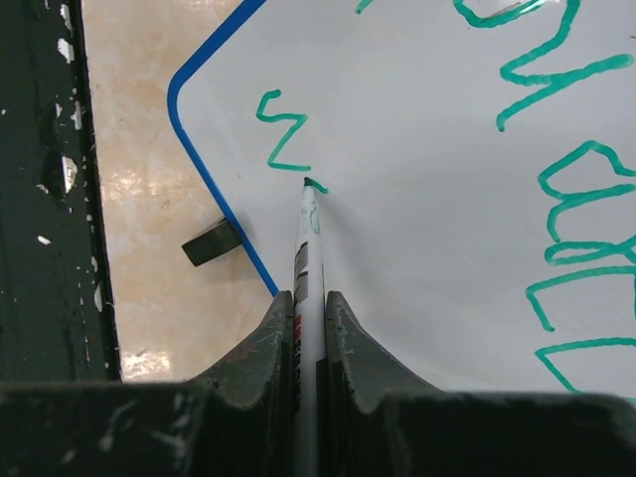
Let me know whether the white marker near [307, 248] is farther from the camera than 9 cm. Write 1 for yes and 0 for no.
1
Let me know whether the point at [523, 59] is farther from the camera than 18 cm. Write 1 for yes and 0 for no.
0
Let me know whether the point at [491, 217] is farther from the camera than 36 cm. Write 1 for yes and 0 for no.
0
Let me know whether the short green squiggle near [285, 134] is farther from the camera than 9 cm. Write 1 for yes and 0 for no.
1
Let me know whether the point at [472, 365] is farther from the camera than 7.9 cm. Write 1 for yes and 0 for no.
1
